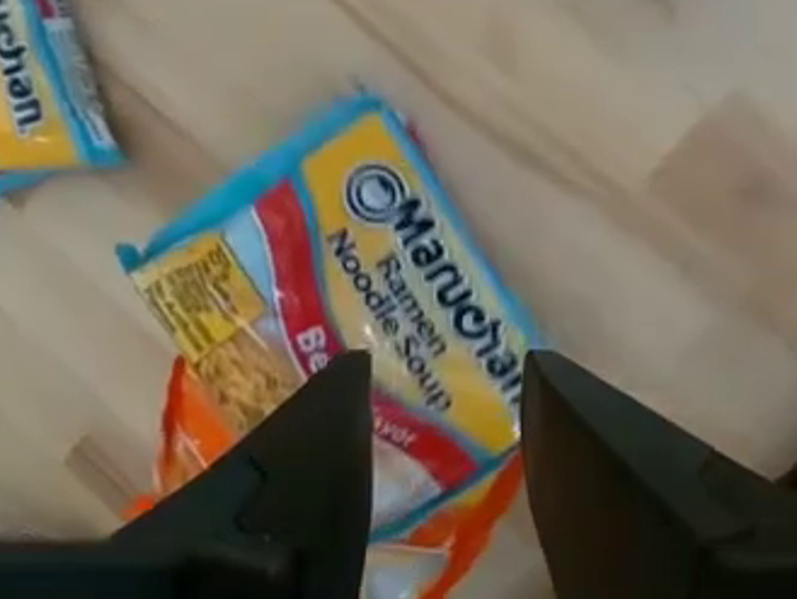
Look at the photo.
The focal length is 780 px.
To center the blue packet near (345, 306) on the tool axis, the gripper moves 2.2 centimetres to the left and 5.3 centimetres down.
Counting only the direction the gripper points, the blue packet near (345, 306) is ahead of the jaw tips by 14.4 centimetres.
